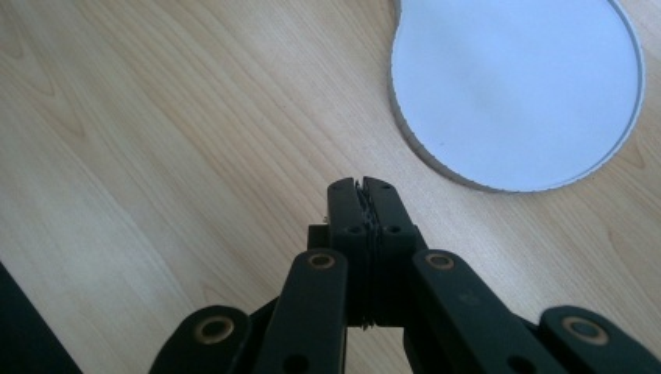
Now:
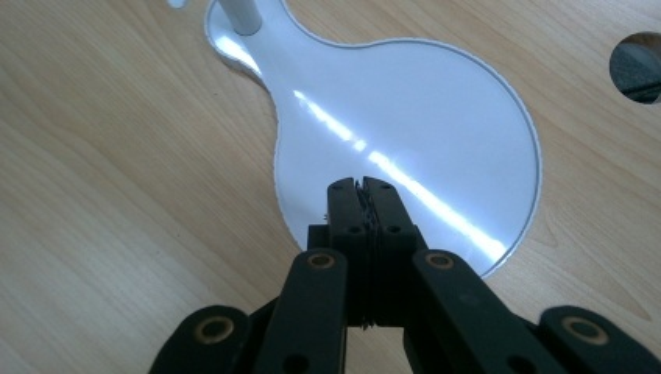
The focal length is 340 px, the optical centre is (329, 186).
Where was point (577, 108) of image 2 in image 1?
out of view
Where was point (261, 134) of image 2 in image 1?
[377, 26]
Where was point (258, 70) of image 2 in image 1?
out of view
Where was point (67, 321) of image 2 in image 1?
[164, 173]
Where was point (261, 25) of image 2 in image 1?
out of view
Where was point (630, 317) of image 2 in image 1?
out of view
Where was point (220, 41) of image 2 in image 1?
out of view
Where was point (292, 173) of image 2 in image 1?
[408, 60]
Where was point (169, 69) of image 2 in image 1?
out of view
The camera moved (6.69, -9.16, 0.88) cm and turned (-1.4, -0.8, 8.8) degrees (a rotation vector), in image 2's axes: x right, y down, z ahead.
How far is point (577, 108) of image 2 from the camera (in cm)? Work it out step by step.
Same point in image 1: out of view, so can't triangulate
Depth by eye: about 22.7 cm
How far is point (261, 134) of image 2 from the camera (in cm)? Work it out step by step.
Same point in image 1: (377, 26)
Lens distortion: small
Corrected for the turn = (377, 26) rotated by (1.4, 0.8, -8.8) degrees = (356, 10)
Shift in y = 10 - 134 = -124 px
Pixels from centre = 10 - 186 = -176 px
Depth = (focal length * move down - pixels from centre * move ahead) / shift = (340 * (-9.16) - (-176) * 0.88) / (-124) = (-3114.4 - (-154.88)) / (-124) = -2959.52 / (-124) = 23.9 cm
